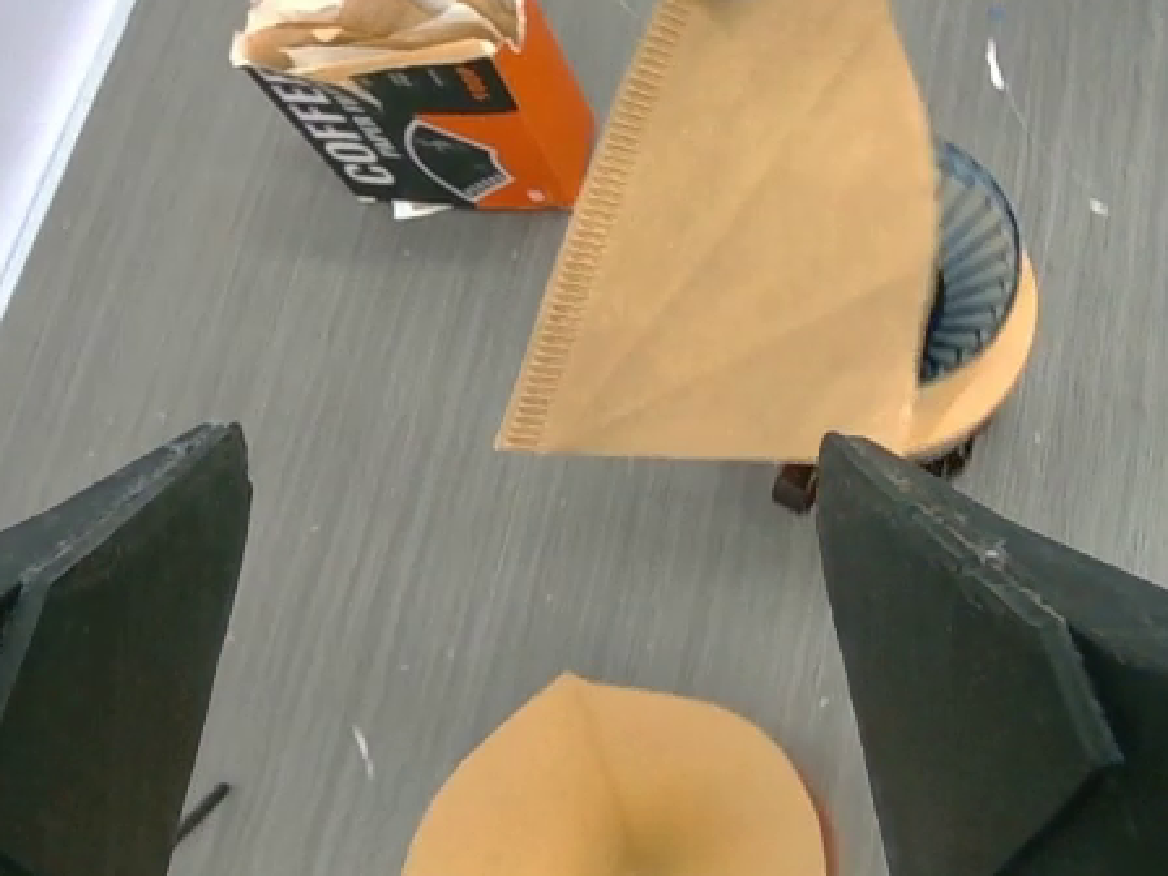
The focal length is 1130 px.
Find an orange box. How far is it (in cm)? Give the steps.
Position in the image: (405, 61)
Opposite edges: (256, 80), (574, 80)
Span in the image = 574 - 256 = 318 px
Actual span ≈ 15.2 cm
Distance from the camera = focal length · actual span / span in the image = 1130 · 15.2 / 318 = 54.0 cm
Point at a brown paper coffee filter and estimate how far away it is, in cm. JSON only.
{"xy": [619, 825], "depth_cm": 33.4}
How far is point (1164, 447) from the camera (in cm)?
46.5
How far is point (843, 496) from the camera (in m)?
0.14
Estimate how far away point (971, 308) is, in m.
0.39
